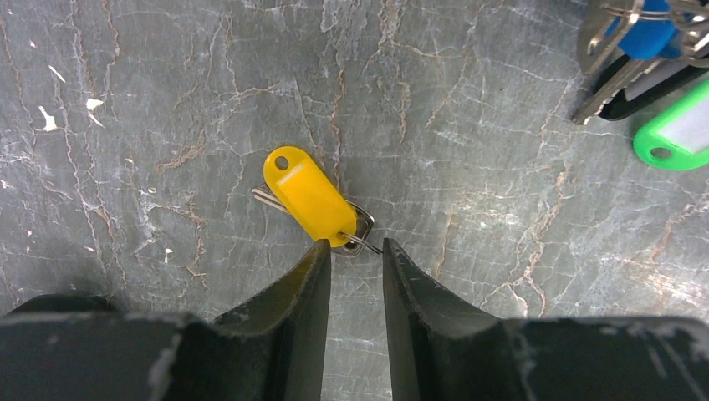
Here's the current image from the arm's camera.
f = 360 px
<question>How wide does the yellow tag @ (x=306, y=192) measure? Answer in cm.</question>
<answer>About 1.9 centimetres.</answer>
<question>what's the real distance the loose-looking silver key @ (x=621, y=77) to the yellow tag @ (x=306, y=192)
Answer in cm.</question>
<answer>About 11.5 centimetres.</answer>
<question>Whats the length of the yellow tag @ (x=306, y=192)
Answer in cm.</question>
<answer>About 4.6 centimetres.</answer>
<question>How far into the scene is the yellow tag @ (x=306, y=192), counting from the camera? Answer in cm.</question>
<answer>About 13.9 centimetres.</answer>
